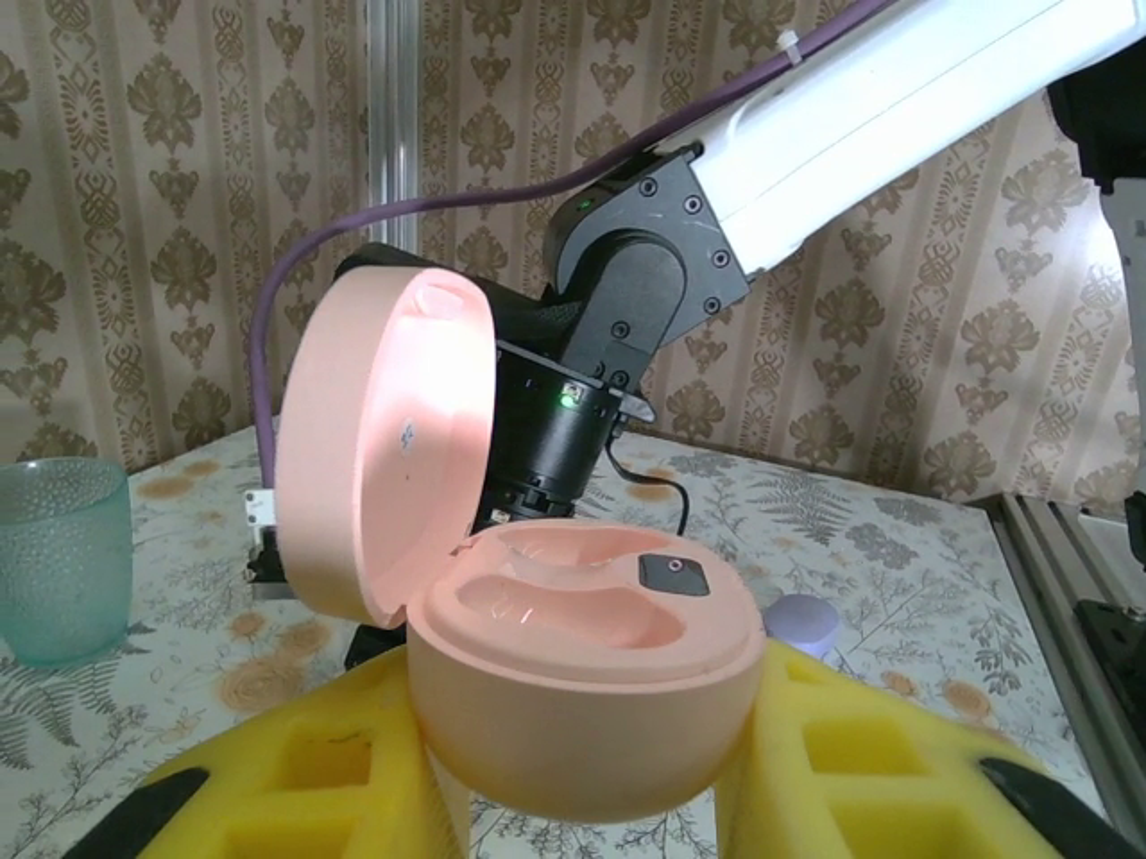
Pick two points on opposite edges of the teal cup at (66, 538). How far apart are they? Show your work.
True span ≈ 11.4 cm
Opposite edges: (66, 459), (66, 664)
Apparent span = 664 − 459 = 205 px
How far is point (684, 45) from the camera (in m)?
0.69
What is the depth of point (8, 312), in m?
0.49
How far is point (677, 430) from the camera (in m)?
0.82
